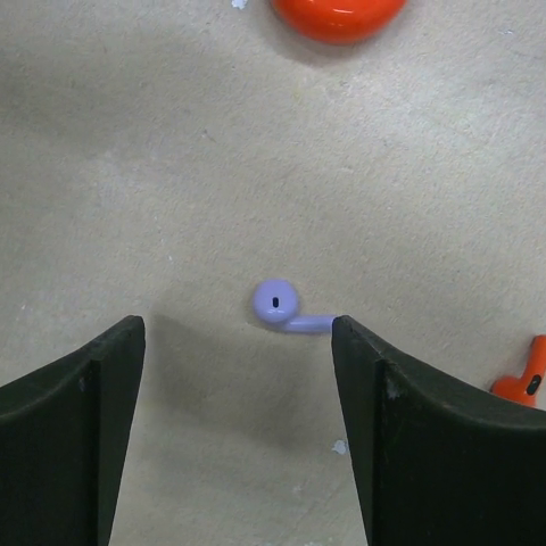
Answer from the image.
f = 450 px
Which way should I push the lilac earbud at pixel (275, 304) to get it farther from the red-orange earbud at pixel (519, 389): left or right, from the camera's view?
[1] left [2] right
[1] left
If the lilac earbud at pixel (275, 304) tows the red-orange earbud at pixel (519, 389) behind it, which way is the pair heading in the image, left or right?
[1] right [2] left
[2] left
